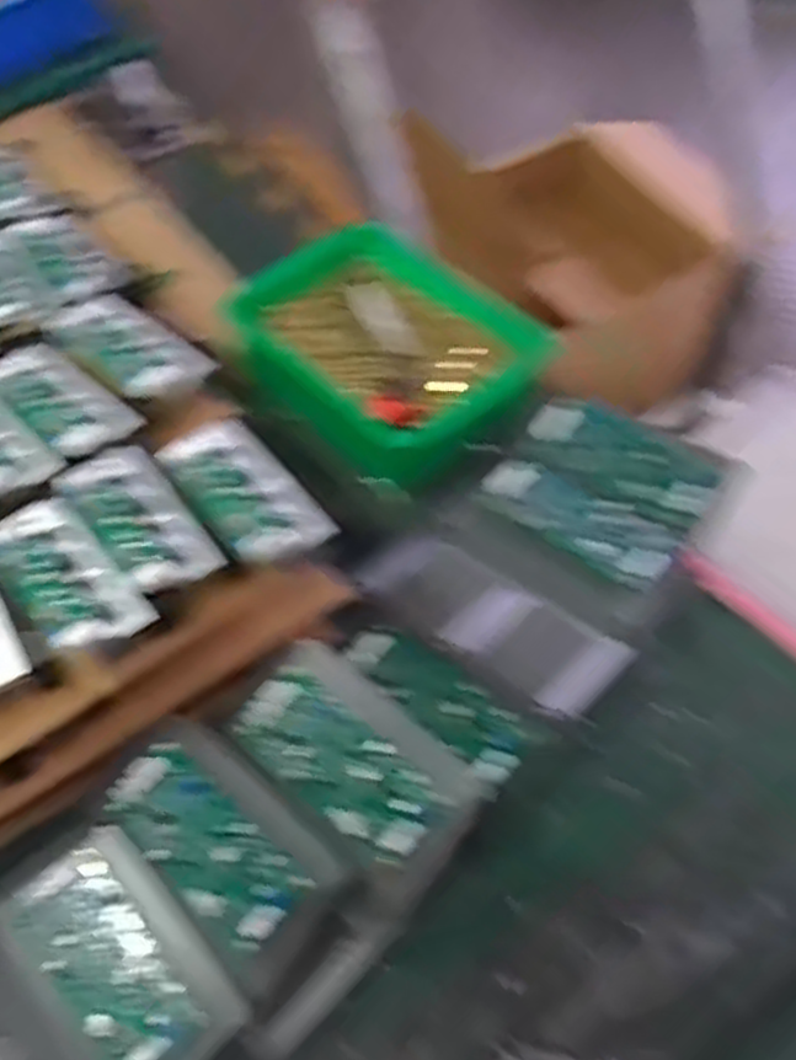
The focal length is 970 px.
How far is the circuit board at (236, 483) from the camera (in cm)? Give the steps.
Endpoints: (192, 430), (297, 558)
True size ≈ 10.9 cm
Size in the image = √((297 − 192)² + (558 − 430)²) = 166 px
Distance = focal length × true size / size in the image = 970 × 10.9 / 166 = 63.7 cm
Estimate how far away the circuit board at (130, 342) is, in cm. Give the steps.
Endpoints: (68, 307), (188, 392)
True size ≈ 11.2 cm
Size in the image = √((188 − 68)² + (392 − 307)²) = 147 px
Distance = focal length × true size / size in the image = 970 × 11.2 / 147 = 73.9 cm
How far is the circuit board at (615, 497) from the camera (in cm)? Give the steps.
Endpoints: (517, 440), (691, 544)
True size ≈ 16.0 cm
Size in the image = √((691 − 517)² + (544 − 440)²) = 203 px
Distance = focal length × true size / size in the image = 970 × 16.0 / 203 = 76.5 cm
